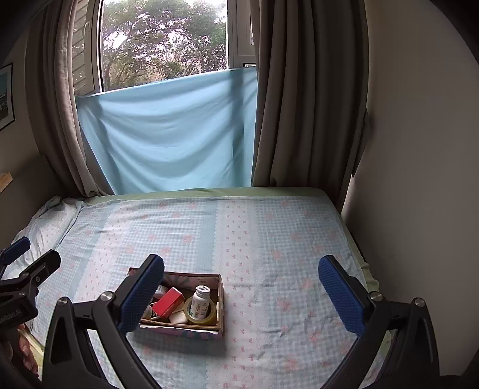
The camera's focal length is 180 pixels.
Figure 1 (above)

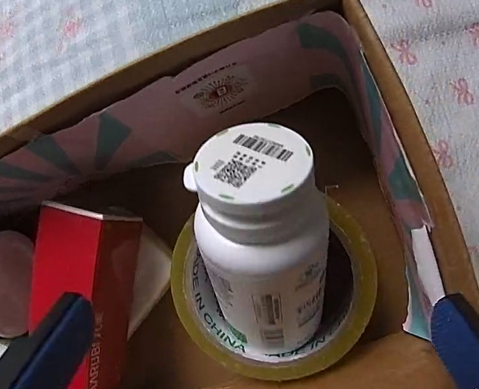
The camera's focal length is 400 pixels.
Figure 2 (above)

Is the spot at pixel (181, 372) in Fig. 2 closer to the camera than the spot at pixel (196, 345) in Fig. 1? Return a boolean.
True
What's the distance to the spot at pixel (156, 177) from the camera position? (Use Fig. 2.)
Approx. 23.0 centimeters
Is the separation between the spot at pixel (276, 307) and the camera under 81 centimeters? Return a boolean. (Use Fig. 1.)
True
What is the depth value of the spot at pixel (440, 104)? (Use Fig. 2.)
Approx. 20.7 centimeters
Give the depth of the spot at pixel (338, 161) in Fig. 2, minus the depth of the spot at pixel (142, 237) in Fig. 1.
-50.2 centimeters
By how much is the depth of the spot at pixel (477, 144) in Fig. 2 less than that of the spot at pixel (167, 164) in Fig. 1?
90.7 centimeters
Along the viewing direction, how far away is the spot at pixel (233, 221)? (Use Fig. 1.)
Approx. 77.1 centimeters
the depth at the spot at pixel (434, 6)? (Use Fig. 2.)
Approx. 20.9 centimeters
